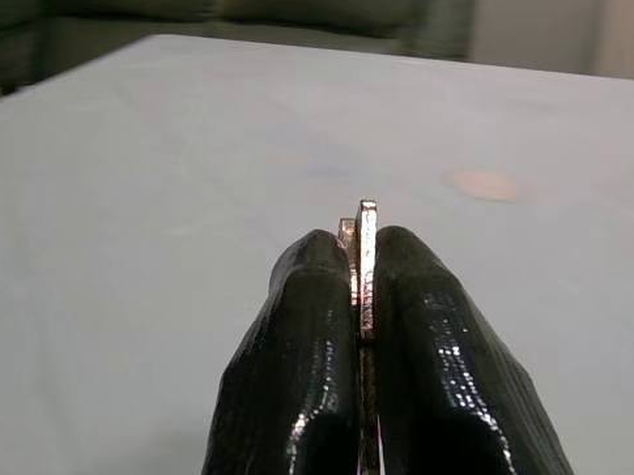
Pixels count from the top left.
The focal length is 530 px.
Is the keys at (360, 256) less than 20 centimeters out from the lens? yep
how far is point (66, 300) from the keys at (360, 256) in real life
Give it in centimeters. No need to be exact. about 16 centimeters
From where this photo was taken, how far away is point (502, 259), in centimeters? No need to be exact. about 26 centimeters
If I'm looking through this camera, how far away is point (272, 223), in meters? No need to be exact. about 0.28 meters
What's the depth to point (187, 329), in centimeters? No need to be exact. about 20 centimeters
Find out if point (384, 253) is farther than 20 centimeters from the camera nope
